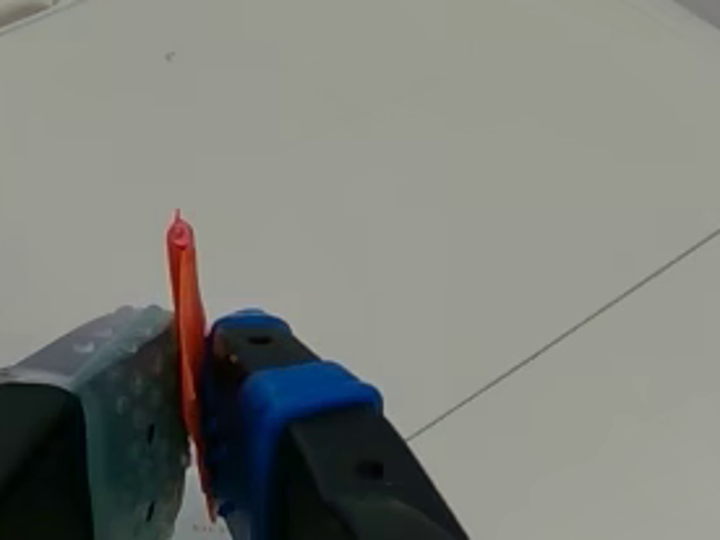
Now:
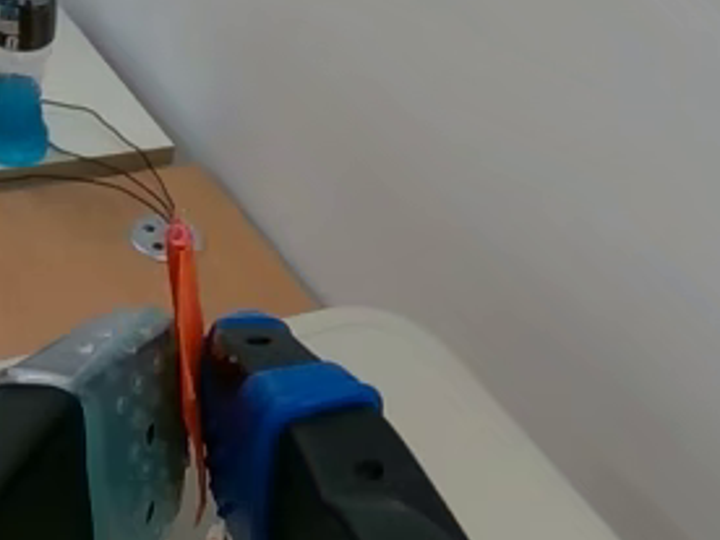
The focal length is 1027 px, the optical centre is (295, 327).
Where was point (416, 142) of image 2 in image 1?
out of view
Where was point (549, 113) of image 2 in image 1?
out of view
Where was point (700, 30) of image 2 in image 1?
out of view
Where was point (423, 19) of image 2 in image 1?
out of view
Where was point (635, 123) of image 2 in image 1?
out of view
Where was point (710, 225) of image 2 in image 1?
out of view
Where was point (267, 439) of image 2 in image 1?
on the gripper
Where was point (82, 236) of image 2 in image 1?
out of view
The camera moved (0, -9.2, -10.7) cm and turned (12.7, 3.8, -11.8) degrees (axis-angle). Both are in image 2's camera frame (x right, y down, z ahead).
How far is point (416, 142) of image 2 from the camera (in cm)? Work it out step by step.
In image 1: out of view, so can't triangulate
Depth ~ 85.1 cm
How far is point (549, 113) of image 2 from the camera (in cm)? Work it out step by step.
In image 1: out of view, so can't triangulate
Depth ~ 72.6 cm
